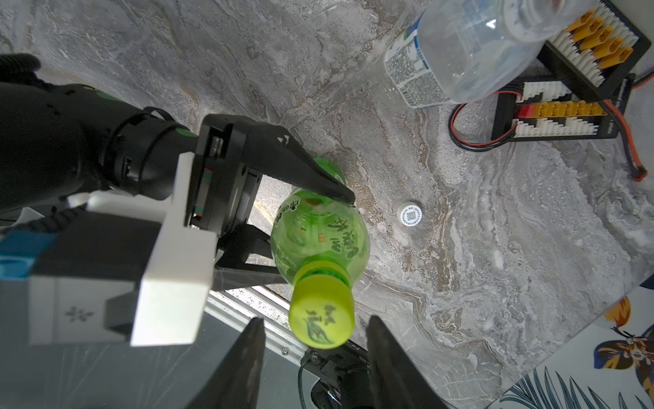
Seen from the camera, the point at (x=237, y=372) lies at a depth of 6 cm.
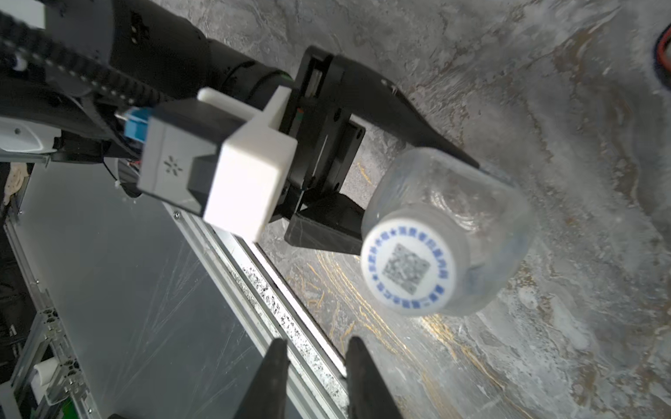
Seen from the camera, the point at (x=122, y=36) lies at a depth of 13 cm.
